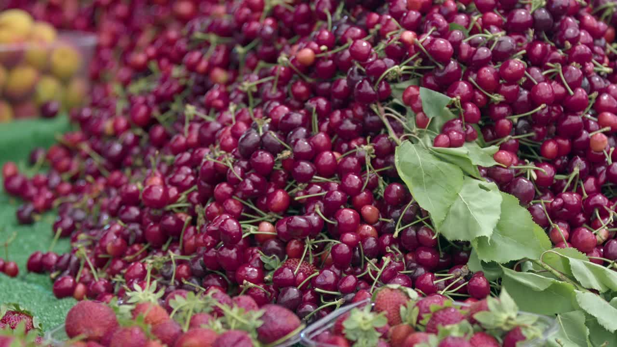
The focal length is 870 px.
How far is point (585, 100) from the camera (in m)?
0.791
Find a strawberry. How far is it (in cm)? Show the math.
Pixel: (90, 320)
Opposite edges: (64, 323), (116, 319)
Apparent span = sqrt((116 - 64)^2 + (323 - 319)^2) = 52 px
Actual span: about 3.9 cm
Depth = focal length * actual span / apparent span = 870 * 3.9 / 52 = 65.2 cm
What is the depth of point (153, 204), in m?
0.843
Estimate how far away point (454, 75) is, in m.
0.781
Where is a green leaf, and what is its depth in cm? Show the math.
Pixel: (428, 179)
Opposite edges: (401, 144), (449, 206)
Apparent span = sqrt((449 - 401)^2 + (206 - 144)^2) = 78 px
Actual span: about 6.7 cm
Depth = focal length * actual span / apparent span = 870 * 6.7 / 78 = 74.7 cm
